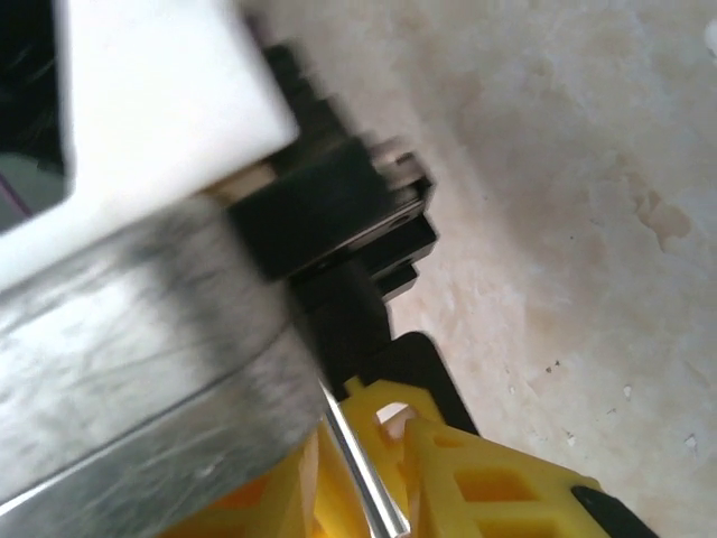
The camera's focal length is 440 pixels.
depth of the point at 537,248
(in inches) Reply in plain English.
13.5 inches from the camera.

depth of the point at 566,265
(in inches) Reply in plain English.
13.2 inches from the camera.

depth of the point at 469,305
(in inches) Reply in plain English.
13.9 inches from the camera.

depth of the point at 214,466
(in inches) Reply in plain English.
2.4 inches from the camera.

